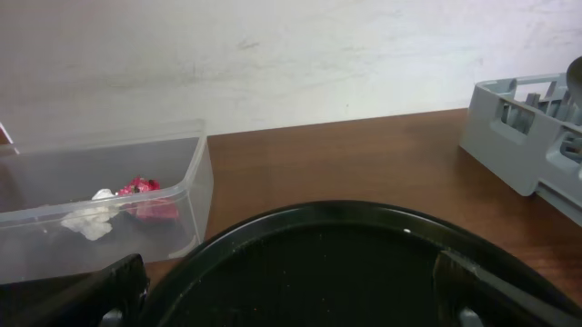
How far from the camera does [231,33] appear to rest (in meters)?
0.525

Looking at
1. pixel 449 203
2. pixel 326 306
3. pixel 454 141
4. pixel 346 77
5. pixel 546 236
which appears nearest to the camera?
pixel 326 306

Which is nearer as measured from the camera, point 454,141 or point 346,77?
point 454,141

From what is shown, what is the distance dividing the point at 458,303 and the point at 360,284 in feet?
0.670

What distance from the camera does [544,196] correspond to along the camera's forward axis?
1.130ft

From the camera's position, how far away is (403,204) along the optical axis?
0.375 m

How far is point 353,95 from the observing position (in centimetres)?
60.0

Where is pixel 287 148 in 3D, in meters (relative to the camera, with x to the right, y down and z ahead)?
(-0.008, -0.028, 0.533)

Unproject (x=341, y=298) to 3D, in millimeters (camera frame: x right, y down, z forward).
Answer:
(44, 120, 262)

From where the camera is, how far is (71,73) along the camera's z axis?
0.532 meters

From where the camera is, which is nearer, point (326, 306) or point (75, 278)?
point (326, 306)

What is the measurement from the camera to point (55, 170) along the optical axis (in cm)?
42.9

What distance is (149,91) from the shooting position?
0.561m

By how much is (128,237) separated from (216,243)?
0.286 ft

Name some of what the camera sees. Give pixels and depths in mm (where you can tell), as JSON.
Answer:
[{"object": "rack", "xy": [514, 136], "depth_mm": 371}, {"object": "back wall", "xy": [272, 54], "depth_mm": 549}, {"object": "clear tub", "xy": [196, 190]}, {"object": "round black tray", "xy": [346, 263], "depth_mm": 295}]

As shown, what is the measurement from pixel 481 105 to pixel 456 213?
18.1 cm

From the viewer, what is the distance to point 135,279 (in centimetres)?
8.9

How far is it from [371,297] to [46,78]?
646 millimetres
